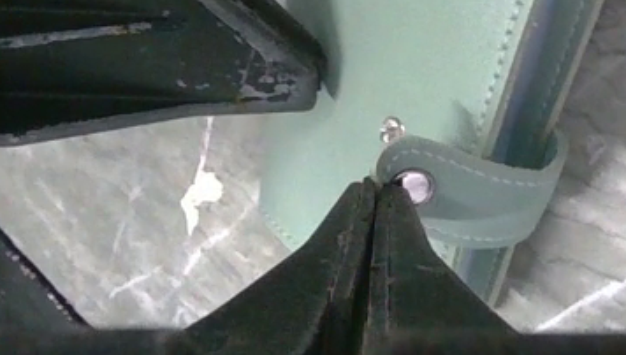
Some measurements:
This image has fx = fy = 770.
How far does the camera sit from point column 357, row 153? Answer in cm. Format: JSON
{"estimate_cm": 18.1}

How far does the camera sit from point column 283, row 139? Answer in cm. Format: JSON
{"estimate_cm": 20.6}

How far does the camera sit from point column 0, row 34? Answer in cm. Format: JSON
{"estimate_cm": 16.1}

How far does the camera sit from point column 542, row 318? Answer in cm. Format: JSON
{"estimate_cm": 19.3}

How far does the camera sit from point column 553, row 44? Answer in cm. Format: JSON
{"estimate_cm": 14.1}

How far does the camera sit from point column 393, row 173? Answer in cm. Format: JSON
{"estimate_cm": 14.6}

